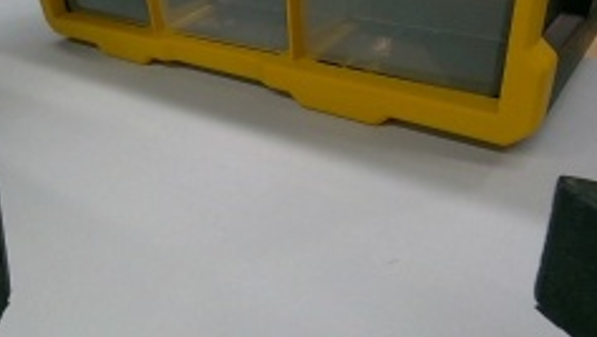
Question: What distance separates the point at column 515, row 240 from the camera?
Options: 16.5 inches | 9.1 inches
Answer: 9.1 inches

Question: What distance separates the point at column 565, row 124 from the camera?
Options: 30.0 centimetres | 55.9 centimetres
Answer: 30.0 centimetres

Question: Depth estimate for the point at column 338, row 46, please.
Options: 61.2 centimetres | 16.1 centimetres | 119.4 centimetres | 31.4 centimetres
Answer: 31.4 centimetres

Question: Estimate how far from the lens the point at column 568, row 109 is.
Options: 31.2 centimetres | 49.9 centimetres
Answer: 31.2 centimetres

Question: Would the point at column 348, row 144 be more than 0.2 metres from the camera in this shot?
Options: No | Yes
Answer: Yes

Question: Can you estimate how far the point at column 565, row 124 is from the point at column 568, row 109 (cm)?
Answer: 1.6 centimetres

